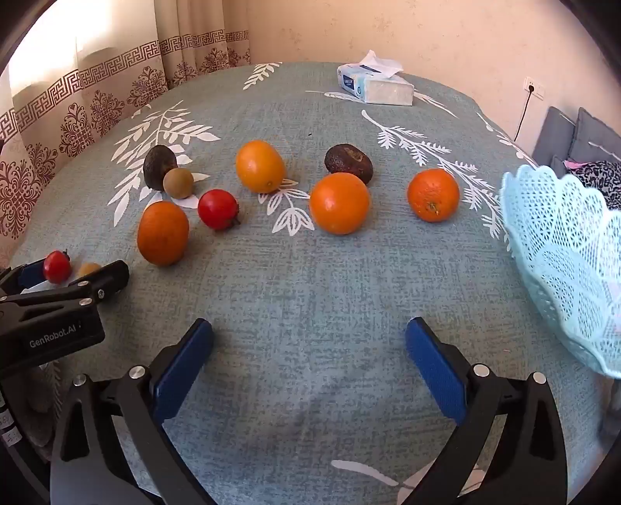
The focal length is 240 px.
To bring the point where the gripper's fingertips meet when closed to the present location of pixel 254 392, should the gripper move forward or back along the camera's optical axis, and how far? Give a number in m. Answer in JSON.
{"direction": "back", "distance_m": 0.035}

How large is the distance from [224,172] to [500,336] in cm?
24.8

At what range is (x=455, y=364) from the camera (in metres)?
0.067

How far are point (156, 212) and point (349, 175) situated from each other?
0.122m

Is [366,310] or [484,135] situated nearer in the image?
[366,310]

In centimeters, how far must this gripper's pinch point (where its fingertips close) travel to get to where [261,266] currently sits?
4.2

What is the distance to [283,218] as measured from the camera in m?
0.163

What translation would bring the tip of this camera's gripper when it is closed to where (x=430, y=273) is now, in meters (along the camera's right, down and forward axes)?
(0.074, -0.025, 0.004)

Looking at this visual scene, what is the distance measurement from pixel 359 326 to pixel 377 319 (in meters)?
0.010

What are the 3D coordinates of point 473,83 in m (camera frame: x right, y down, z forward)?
(0.842, -0.871, 0.750)

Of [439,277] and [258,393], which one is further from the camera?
[439,277]

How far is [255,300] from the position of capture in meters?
0.123

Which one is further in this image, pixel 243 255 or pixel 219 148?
pixel 219 148

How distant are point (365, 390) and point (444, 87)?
62.3 cm

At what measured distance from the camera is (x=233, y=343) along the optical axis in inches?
4.25

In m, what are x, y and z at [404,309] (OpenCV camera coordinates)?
(0.052, 0.029, 0.118)

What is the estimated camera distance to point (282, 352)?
10.6cm

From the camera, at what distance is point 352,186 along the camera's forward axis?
0.455ft

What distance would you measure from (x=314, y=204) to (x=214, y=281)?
7.4 cm

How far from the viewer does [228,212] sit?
0.482ft

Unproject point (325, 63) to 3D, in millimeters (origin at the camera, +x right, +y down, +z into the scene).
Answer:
(41, -451, 429)

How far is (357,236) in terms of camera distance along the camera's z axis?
152mm

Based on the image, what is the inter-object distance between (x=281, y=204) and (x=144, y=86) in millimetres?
619

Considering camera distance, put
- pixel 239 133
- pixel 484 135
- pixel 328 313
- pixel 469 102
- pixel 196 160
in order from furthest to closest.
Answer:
pixel 469 102 → pixel 484 135 → pixel 239 133 → pixel 196 160 → pixel 328 313

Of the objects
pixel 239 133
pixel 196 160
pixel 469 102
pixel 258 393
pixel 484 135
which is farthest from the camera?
pixel 469 102

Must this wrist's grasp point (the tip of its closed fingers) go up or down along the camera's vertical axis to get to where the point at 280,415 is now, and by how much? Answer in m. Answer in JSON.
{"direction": "down", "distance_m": 0.034}

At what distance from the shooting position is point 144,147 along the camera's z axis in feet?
0.820
